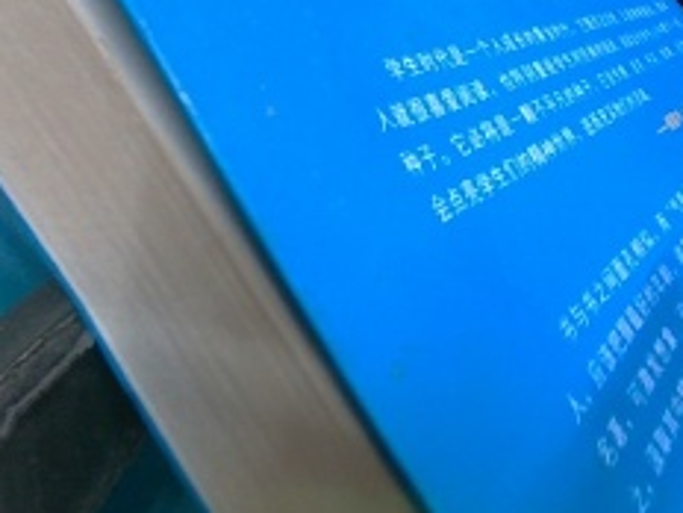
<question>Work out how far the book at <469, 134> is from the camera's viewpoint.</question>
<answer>7.6 cm</answer>
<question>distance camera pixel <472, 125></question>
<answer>7.8 cm</answer>
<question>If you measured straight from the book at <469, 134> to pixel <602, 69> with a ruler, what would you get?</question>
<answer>4.7 cm</answer>
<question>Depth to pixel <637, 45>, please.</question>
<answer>13.0 cm</answer>
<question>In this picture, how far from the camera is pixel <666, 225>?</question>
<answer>9.5 cm</answer>
